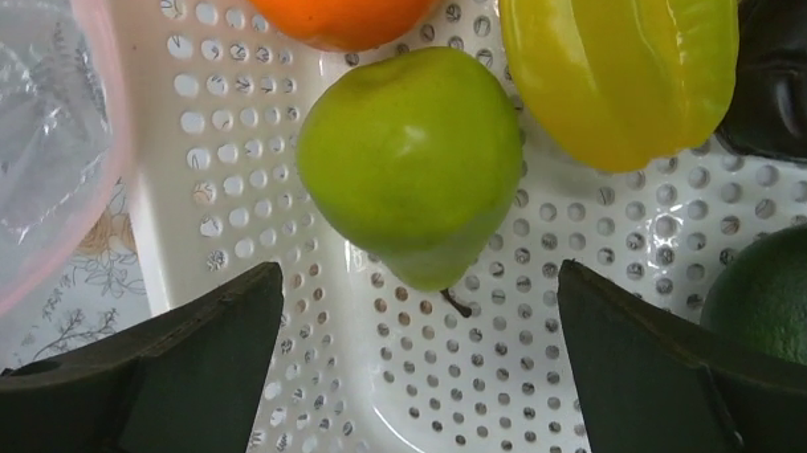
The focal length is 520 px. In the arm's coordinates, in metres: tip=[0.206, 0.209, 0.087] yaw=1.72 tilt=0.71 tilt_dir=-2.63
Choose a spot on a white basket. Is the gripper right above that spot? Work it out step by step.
White basket: pixel (407, 411)
Where the gripper would land: (433, 260)
Error right in the image: about -0.030 m
Error up in the image: about -0.094 m
Image right, in the arm's axes = (cos(yaw), sin(yaw)) = (cos(1.72), sin(1.72)) = (-0.149, 0.989)
Image up, in the arm's axes = (-sin(yaw), cos(yaw)) = (-0.989, -0.149)
Move = error right * image right + error up * image up = -0.030 * (-0.149, 0.989) + (-0.094) * (-0.989, -0.149) = (0.097, -0.016) m
Target = tip + move = (0.206, 0.209) + (0.097, -0.016) = (0.303, 0.193) m
Length of the move = sqrt(0.097^2 + (-0.016)^2) = 0.098 m
Lined up (within 0.02 m)? 0.098 >= 0.02, so no
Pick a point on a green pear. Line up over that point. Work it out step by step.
Green pear: pixel (411, 142)
Where the gripper would land: (433, 260)
Error right in the image: about -0.002 m
Error up in the image: about 0.038 m
Image right, in the arm's axes = (cos(yaw), sin(yaw)) = (cos(1.72), sin(1.72)) = (-0.149, 0.989)
Image up, in the arm's axes = (-sin(yaw), cos(yaw)) = (-0.989, -0.149)
Move = error right * image right + error up * image up = -0.002 * (-0.149, 0.989) + 0.038 * (-0.989, -0.149) = (-0.037, -0.008) m
Target = tip + move = (0.206, 0.209) + (-0.037, -0.008) = (0.169, 0.201) m
Length of the move = sqrt((-0.037)^2 + (-0.008)^2) = 0.038 m
Already lined up (within 0.02 m)? 0.038 >= 0.02, so no
